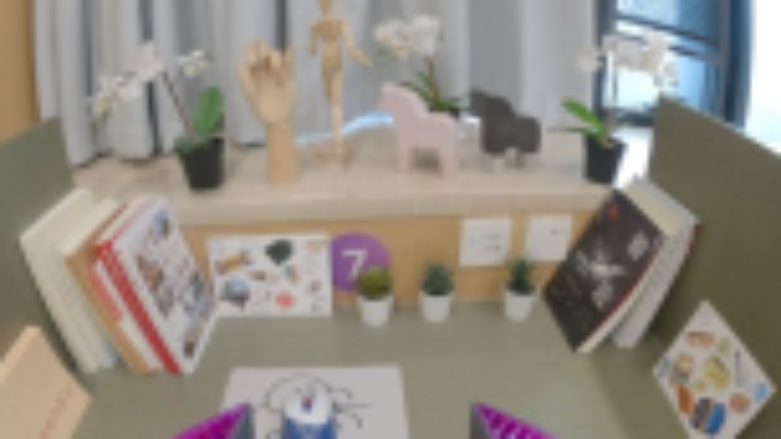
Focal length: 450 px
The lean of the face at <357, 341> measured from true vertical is 90°.
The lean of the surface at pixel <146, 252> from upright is 14°.
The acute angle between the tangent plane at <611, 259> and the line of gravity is 25°.
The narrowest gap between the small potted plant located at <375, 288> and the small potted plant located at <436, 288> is 5.4 centimeters.
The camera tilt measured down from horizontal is 26°.
